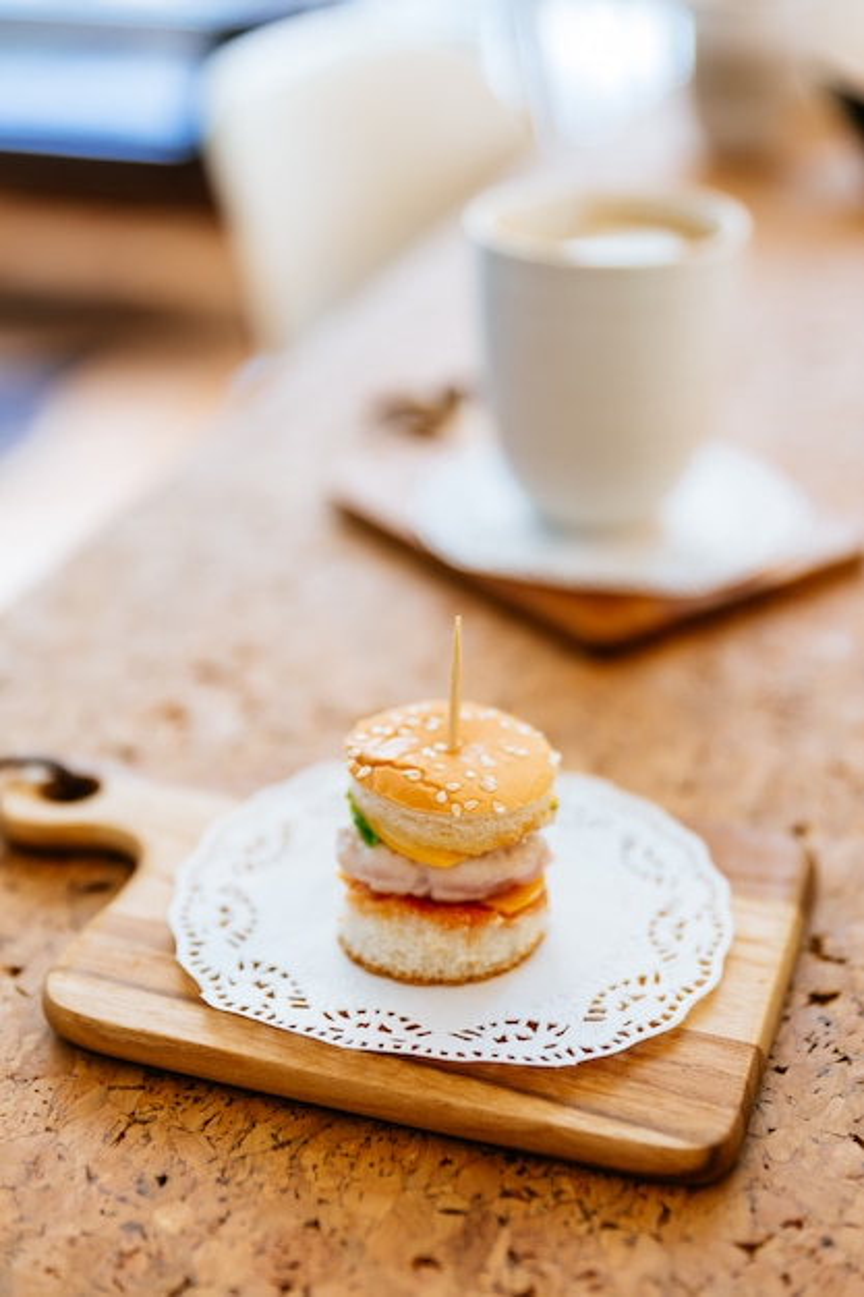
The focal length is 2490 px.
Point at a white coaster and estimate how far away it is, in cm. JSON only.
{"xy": [514, 1016], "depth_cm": 50.8}
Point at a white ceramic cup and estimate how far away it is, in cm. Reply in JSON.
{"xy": [603, 338], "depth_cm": 68.5}
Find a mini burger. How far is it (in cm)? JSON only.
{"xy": [446, 844], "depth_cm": 50.7}
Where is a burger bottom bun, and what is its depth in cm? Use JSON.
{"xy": [436, 937], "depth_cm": 51.4}
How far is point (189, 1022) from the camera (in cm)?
51.0
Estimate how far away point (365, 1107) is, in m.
0.494
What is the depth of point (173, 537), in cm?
74.9
